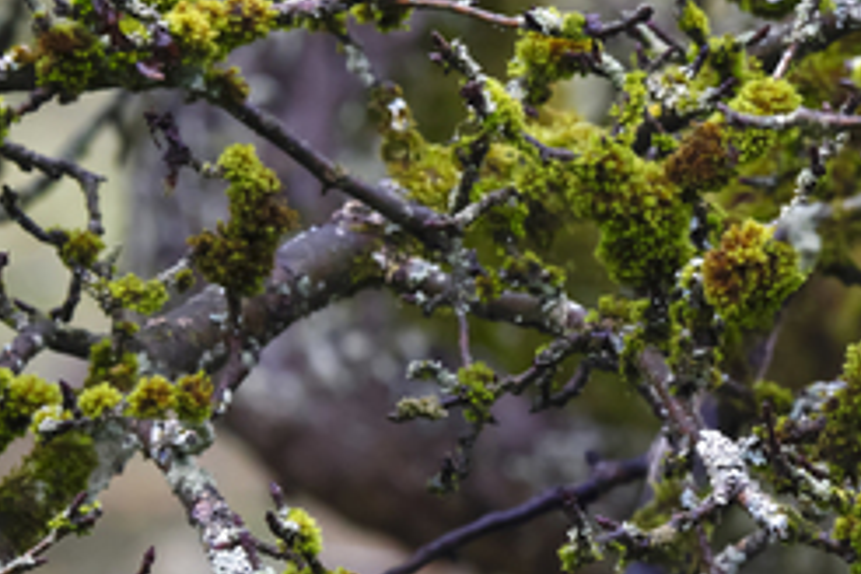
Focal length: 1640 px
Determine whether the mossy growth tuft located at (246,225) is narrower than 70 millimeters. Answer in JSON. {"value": true}
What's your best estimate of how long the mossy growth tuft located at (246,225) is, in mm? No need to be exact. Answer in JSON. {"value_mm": 49}
